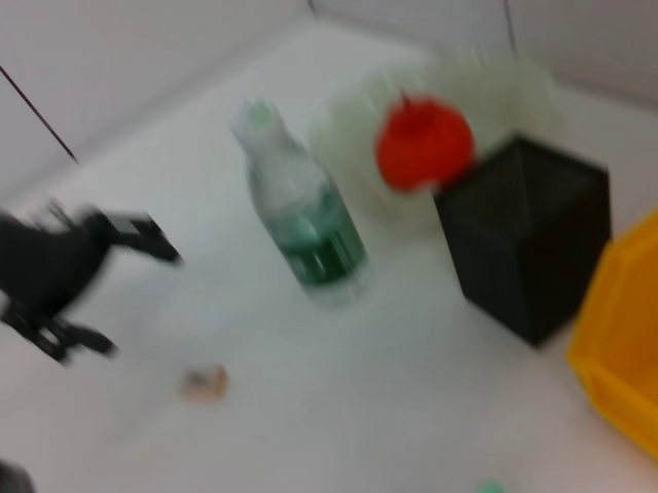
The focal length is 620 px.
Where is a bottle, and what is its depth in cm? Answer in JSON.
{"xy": [302, 221], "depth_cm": 42.0}
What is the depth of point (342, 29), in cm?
87.2
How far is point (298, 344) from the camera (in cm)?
48.0
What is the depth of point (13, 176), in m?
0.818
